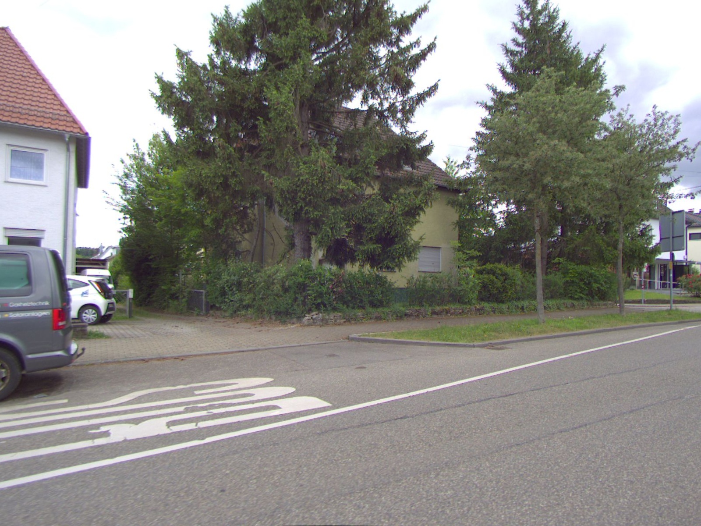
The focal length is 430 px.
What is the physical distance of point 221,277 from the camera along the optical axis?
1574 cm

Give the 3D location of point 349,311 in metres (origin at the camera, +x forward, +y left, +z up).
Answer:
(13.03, 0.04, -1.40)

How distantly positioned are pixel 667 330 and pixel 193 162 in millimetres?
14100

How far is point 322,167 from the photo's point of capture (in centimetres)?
1145

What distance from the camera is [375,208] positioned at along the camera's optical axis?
44.6ft

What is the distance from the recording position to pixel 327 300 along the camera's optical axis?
42.2 ft

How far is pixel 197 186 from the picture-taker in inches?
605

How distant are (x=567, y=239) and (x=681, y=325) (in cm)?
815

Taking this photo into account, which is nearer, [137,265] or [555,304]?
[555,304]

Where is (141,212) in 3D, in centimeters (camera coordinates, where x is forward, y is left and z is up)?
(2073, 1025, 239)

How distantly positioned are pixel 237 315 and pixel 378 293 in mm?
5054

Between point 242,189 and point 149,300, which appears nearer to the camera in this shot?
point 242,189

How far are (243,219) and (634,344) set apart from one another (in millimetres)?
12730

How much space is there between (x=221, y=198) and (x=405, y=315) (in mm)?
8297

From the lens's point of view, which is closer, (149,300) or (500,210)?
(500,210)

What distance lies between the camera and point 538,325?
12.1 metres

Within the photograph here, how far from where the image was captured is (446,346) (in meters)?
9.39

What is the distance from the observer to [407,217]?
13.2 m

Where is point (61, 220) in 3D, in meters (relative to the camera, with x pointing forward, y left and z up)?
(15.14, 10.41, 1.46)

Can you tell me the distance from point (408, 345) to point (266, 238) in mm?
12089

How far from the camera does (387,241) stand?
13.9 metres

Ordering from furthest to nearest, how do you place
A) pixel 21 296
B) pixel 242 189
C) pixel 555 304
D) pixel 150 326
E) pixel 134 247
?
pixel 134 247, pixel 555 304, pixel 242 189, pixel 150 326, pixel 21 296

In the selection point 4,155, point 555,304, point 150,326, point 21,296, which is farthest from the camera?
point 555,304
